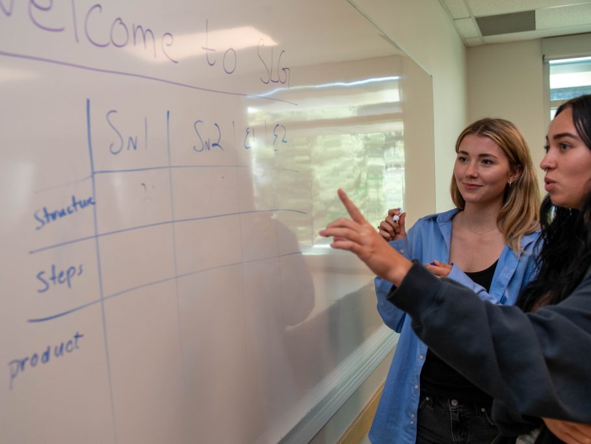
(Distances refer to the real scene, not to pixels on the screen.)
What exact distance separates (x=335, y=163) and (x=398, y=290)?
3.20ft

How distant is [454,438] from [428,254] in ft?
1.77

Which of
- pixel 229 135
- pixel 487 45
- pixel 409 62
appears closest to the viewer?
pixel 229 135

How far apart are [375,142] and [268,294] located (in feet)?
3.47

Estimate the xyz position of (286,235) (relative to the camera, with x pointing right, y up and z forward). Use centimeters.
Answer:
(-3, -4, 139)

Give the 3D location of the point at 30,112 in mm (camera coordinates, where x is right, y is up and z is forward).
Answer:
(-373, 154, 701)

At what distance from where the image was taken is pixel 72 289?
0.76 metres

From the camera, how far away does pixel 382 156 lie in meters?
2.22

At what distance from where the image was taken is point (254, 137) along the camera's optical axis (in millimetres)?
1226

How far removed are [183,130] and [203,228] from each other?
0.67ft

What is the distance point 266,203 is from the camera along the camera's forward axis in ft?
4.22

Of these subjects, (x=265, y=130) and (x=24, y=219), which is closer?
(x=24, y=219)

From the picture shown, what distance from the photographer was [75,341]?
77cm

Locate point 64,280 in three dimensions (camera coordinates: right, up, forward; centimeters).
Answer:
(-35, -9, 75)

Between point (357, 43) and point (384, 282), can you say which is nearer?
point (384, 282)

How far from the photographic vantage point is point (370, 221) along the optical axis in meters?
2.06

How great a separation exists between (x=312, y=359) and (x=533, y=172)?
3.01ft

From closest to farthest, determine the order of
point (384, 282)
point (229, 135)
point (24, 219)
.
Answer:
1. point (24, 219)
2. point (229, 135)
3. point (384, 282)

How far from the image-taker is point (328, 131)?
166cm

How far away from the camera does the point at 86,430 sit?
78 cm

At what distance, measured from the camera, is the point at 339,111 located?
173cm

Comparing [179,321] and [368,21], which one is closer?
[179,321]

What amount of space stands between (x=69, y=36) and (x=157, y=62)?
0.63 ft
